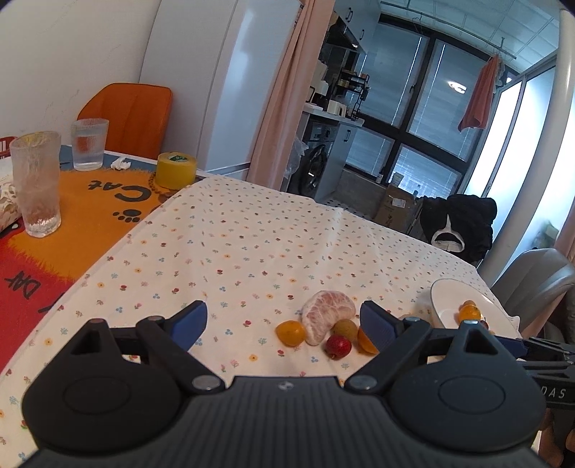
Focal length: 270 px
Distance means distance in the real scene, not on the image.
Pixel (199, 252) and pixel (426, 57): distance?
303.1cm.

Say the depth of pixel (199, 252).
30.4cm.

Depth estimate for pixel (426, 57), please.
201.6cm.

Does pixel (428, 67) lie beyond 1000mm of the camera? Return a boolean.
True

